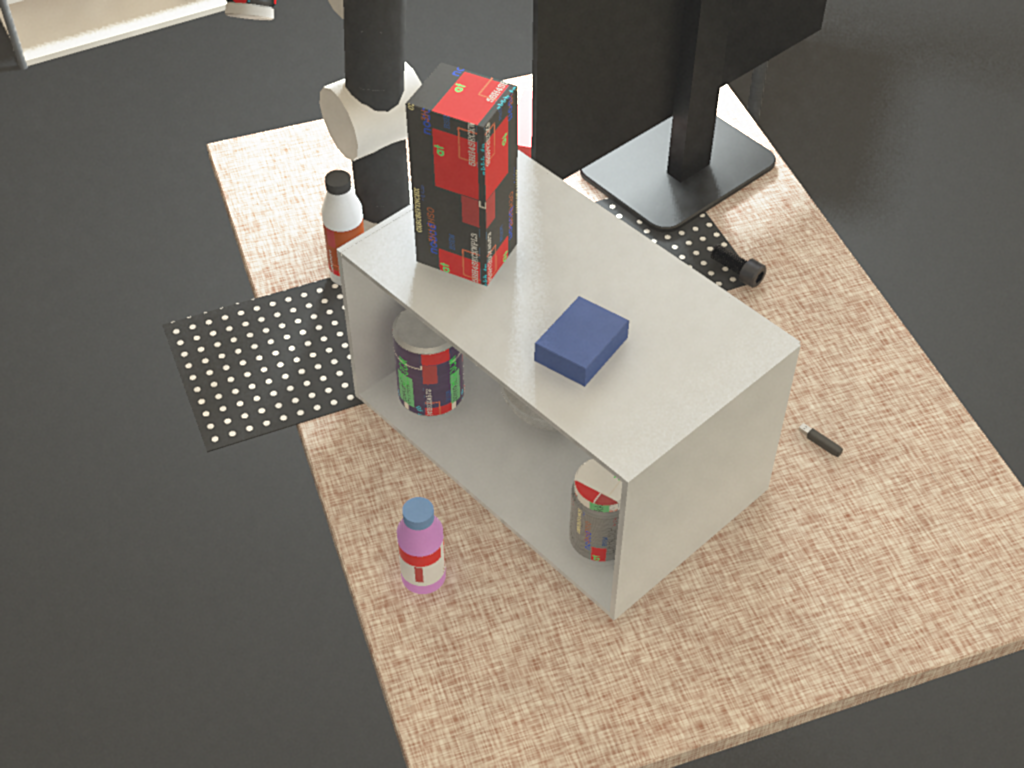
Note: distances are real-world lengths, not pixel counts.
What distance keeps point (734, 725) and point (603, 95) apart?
2.391 ft

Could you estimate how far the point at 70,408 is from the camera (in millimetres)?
2448

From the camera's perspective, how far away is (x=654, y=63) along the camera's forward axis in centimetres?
166.0

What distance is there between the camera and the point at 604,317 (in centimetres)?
131.7

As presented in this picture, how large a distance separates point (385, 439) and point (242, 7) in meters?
0.608

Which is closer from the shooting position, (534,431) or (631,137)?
(534,431)

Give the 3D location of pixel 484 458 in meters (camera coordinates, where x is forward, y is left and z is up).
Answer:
(1.517, 0.030, -0.080)

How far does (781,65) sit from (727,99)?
1.231 metres

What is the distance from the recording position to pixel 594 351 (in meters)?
1.289

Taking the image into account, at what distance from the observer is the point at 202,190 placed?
9.262ft

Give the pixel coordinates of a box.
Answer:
(464, 172)

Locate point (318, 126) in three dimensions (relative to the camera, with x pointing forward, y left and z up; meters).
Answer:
(1.901, 0.261, 0.347)

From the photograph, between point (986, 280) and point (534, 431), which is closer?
point (534, 431)

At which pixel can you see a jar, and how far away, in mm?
(595, 512), 1368 mm

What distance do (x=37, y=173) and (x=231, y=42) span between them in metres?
0.557

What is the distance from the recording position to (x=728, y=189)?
179.9cm

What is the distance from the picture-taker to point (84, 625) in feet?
7.093

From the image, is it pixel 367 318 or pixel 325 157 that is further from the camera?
pixel 325 157

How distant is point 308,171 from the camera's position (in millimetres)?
1840
